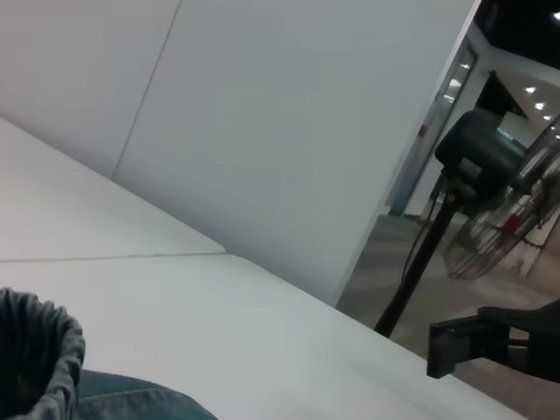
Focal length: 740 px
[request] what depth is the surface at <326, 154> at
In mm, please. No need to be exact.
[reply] 965 mm.
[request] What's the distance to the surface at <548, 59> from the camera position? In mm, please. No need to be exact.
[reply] That's 5323 mm.
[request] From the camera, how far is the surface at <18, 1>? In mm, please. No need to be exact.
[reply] Somewhere near 1139 mm.
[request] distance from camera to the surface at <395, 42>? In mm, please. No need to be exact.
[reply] Estimated at 939 mm.
